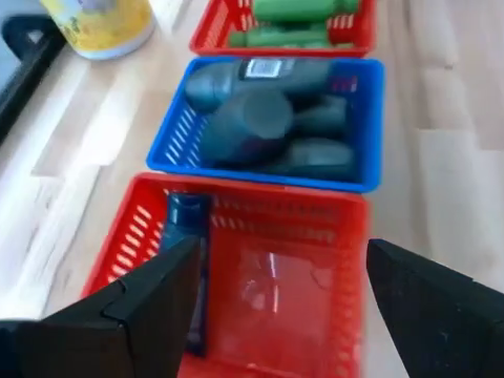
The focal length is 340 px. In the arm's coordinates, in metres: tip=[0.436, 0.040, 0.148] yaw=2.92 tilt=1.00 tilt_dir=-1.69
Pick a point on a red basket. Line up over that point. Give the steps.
Red basket: pixel (261, 274)
Where the gripper would land: (301, 344)
Gap right in the image ≈ -0.024 m
Gap up in the image ≈ 0.046 m
Image right, in the arm's axes = (cos(yaw), sin(yaw)) = (cos(2.92), sin(2.92)) = (-0.976, 0.220)
Image up, in the arm's axes = (-sin(yaw), cos(yaw)) = (-0.220, -0.976)
Move = gap right · image right + gap up · image up = -0.024 · (-0.976, 0.220) + 0.046 · (-0.220, -0.976) = (0.013, -0.050) m
New position = tip + move = (0.436, 0.040) + (0.013, -0.050) = (0.449, -0.010) m
Distance to move = √(0.013² + (-0.050)²) = 0.052 m
Lined up before the move (within 0.02 m)? 0.052 ≥ 0.02, so no
